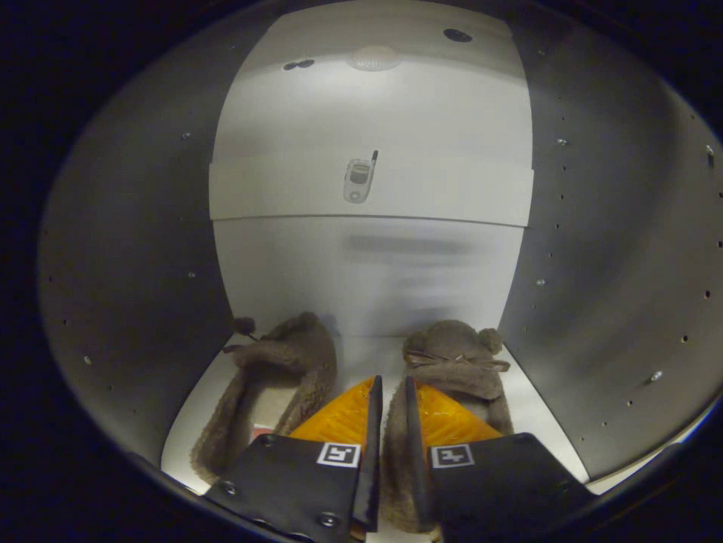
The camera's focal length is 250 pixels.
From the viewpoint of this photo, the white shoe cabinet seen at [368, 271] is twenty-six centimetres away.
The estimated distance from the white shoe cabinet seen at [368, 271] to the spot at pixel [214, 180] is twenty-two centimetres.
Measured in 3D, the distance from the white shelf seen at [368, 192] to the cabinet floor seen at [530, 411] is twenty-nine centimetres.
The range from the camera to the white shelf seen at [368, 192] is twenty-three centimetres.
